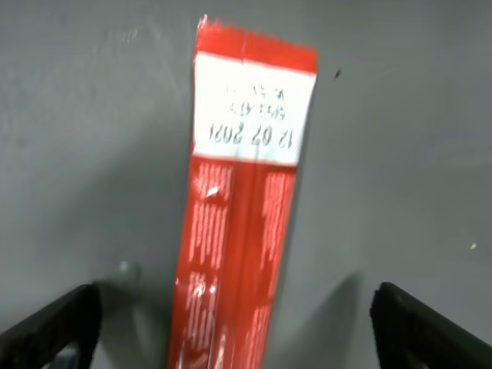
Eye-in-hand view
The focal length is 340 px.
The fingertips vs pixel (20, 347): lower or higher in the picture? higher
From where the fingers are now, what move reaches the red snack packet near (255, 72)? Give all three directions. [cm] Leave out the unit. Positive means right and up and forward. 0.6, 5.9, 2.7
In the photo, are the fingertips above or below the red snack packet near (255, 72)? below
